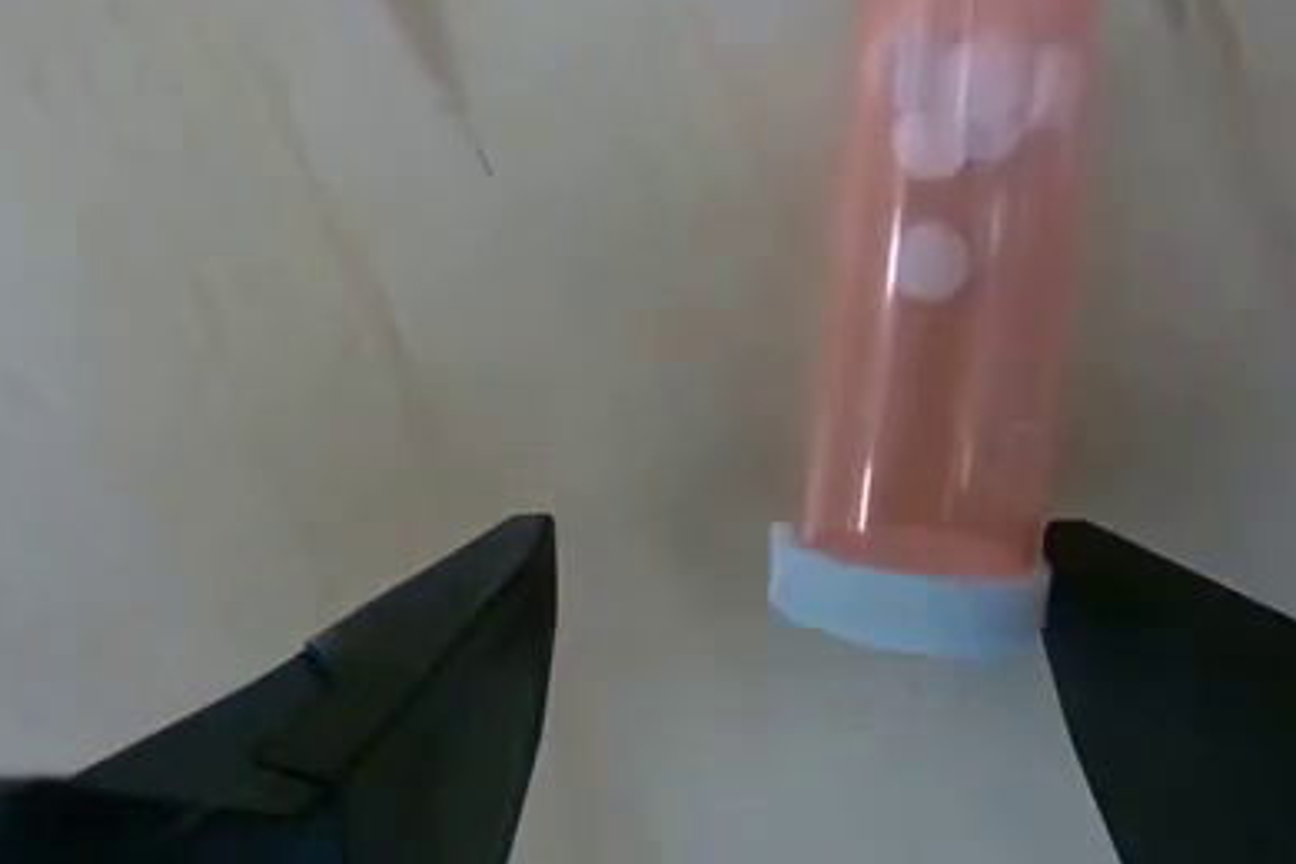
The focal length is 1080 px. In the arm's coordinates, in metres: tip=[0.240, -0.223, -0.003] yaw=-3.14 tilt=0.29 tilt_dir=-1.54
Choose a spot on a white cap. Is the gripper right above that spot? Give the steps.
White cap: pixel (905, 596)
Going straight down, the gripper lands at: (821, 572)
Gap right in the picture ≈ 0.008 m
Gap up in the picture ≈ -0.002 m
Picture right, in the arm's axes = (cos(yaw), sin(yaw)) = (cos(-3.14), sin(-3.14)) = (-1.000, -0.002)
Picture up, in the arm's axes = (-sin(yaw), cos(yaw)) = (0.002, -1.000)
Move = gap right · picture right + gap up · picture up = 0.008 · (-1.000, -0.002) + (-0.002) · (0.002, -1.000) = (-0.008, 0.002) m
Target = tip + move = (0.240, -0.223) + (-0.008, 0.002) = (0.232, -0.221) m
Length of the move = √((-0.008)² + 0.002²) = 0.008 m
Lined up (within 0.02 m)? 0.008 < 0.02, so yes
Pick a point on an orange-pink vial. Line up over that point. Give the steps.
Orange-pink vial: pixel (942, 277)
Going straight down, the gripper lands at: (821, 572)
Gap right in the picture ≈ 0.012 m
Gap up in the picture ≈ 0.029 m
Picture right, in the arm's axes = (cos(yaw), sin(yaw)) = (cos(-3.14), sin(-3.14)) = (-1.000, -0.002)
Picture up, in the arm's axes = (-sin(yaw), cos(yaw)) = (0.002, -1.000)
Move = gap right · picture right + gap up · picture up = 0.012 · (-1.000, -0.002) + 0.029 · (0.002, -1.000) = (-0.012, -0.029) m
Target = tip + move = (0.240, -0.223) + (-0.012, -0.029) = (0.228, -0.252) m
Length of the move = √((-0.012)² + (-0.029)²) = 0.031 m
Lined up before the move (within 0.02 m)? 0.031 ≥ 0.02, so no
